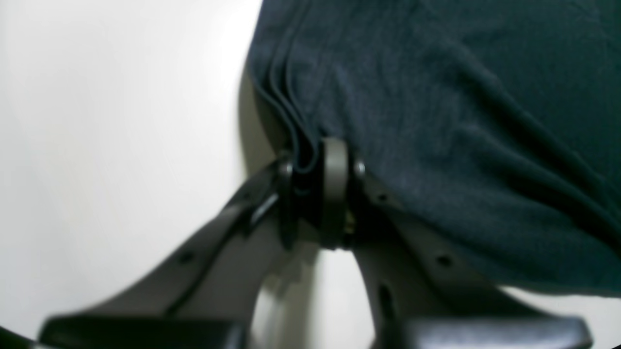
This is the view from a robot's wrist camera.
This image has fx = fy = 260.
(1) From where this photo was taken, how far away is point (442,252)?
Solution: 2.5 inches.
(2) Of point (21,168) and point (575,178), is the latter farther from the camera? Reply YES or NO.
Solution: YES.
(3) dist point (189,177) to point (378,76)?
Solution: 4.2 inches.
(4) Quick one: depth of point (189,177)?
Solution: 4.7 inches.
